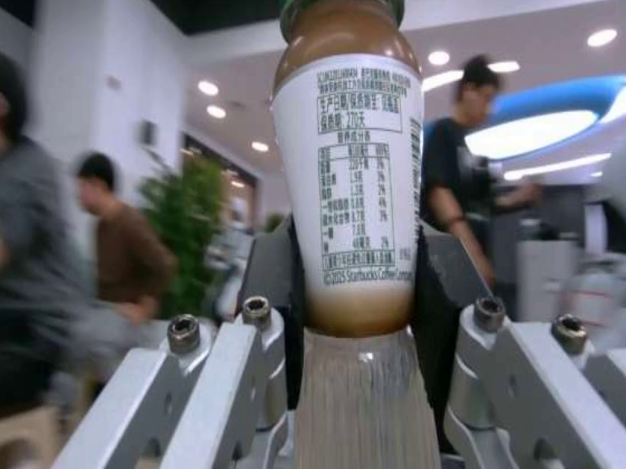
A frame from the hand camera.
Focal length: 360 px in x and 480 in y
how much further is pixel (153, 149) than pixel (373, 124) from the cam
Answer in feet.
Approx. 12.1 ft

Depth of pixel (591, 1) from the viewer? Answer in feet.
Approx. 10.4 ft

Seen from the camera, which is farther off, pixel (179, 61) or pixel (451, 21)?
Pixel (179, 61)

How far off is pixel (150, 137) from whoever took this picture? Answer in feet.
Approx. 12.3 ft

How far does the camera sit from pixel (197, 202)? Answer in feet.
Approx. 11.3 ft

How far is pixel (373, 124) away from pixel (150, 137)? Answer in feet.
Approx. 13.4 ft

